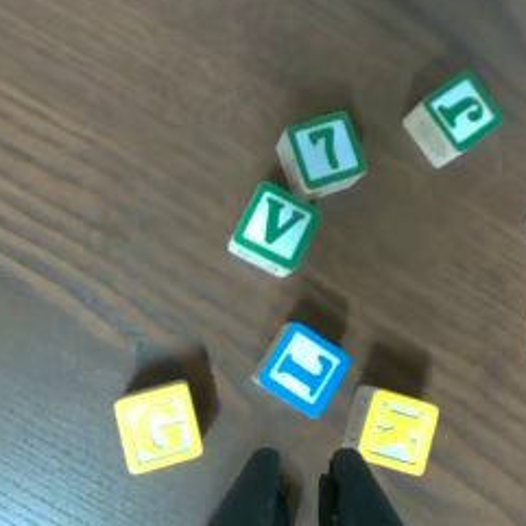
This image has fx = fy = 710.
<question>Is less or more of the yellow cube at 158,426 found on the photo's right half than on its left half?</question>
<answer>less</answer>
<question>One statement says the yellow cube at 158,426 is right of the image centre; another says it is left. Which should be accepted, the second or the first?</question>
<answer>the second</answer>
